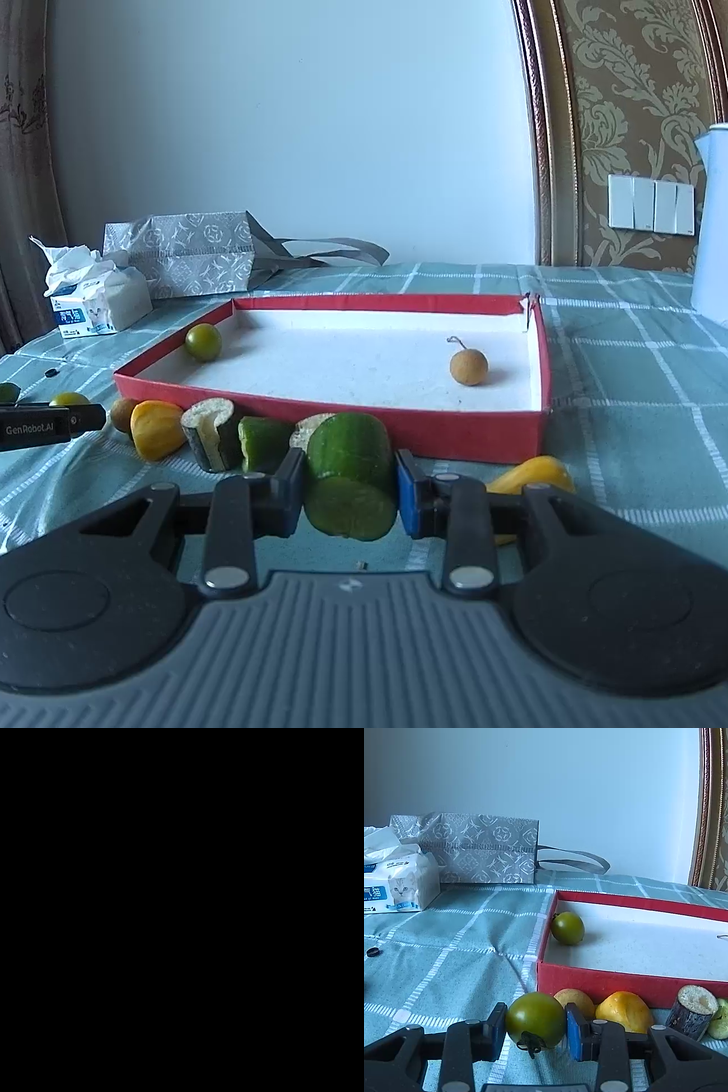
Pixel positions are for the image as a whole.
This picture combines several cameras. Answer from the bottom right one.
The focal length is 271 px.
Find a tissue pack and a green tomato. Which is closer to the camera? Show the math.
Tissue pack: pixel (392, 884), depth ≈ 33.8 cm
Green tomato: pixel (535, 1019), depth ≈ 12.8 cm
Depths: 12.8 < 33.8
Closer to the camera: green tomato
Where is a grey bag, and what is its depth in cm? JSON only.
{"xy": [481, 848], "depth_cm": 45.6}
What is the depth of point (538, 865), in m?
0.596
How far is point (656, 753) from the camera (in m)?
0.548
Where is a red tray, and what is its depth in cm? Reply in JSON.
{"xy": [646, 983], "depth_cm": 18.7}
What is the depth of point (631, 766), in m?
0.582
